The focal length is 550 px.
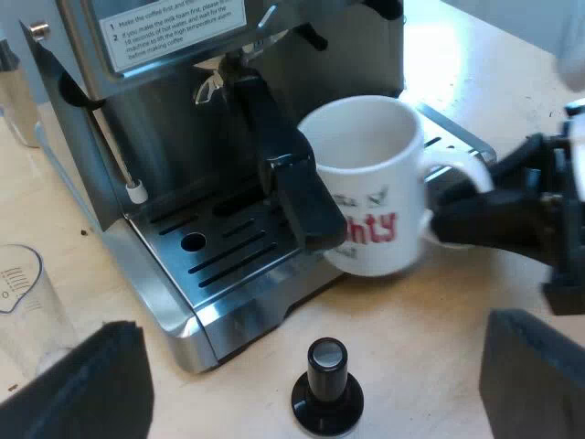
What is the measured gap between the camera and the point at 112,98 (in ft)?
1.18

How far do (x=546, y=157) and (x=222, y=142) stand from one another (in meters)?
0.24

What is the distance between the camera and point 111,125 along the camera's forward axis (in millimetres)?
370

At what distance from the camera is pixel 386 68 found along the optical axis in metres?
0.51

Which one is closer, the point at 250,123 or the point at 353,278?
the point at 250,123

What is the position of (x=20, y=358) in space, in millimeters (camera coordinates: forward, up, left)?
(360, -81, 180)

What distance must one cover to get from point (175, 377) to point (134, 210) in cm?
13.1

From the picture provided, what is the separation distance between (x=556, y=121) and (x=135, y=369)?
23.49 inches

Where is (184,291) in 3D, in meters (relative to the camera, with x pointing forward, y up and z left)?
(0.384, -0.040, 0.080)

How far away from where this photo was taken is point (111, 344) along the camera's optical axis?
10.2 centimetres

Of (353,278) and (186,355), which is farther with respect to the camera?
(353,278)

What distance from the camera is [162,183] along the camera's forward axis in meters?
0.43

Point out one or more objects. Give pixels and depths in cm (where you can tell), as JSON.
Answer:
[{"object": "measuring glass", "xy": [23, 302]}, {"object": "worktop", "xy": [439, 338], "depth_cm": 41.9}, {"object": "label", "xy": [174, 27], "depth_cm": 24.9}, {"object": "espresso machine", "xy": [164, 119], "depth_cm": 39.5}, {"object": "tamper", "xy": [327, 380], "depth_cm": 33.6}, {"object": "mug", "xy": [370, 184], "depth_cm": 32.3}]

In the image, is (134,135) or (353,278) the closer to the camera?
(134,135)

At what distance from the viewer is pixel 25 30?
1.086ft

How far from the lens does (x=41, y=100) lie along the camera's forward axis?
393mm

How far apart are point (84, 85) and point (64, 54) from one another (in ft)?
0.08

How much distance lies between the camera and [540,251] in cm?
30.5
